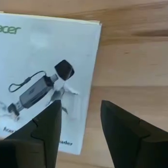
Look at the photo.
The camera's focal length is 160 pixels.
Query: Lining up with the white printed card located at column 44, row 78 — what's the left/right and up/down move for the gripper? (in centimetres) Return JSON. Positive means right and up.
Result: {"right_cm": -3.2, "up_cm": 1.1}
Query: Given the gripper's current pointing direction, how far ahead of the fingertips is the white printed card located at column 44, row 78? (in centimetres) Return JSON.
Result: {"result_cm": 3.2}
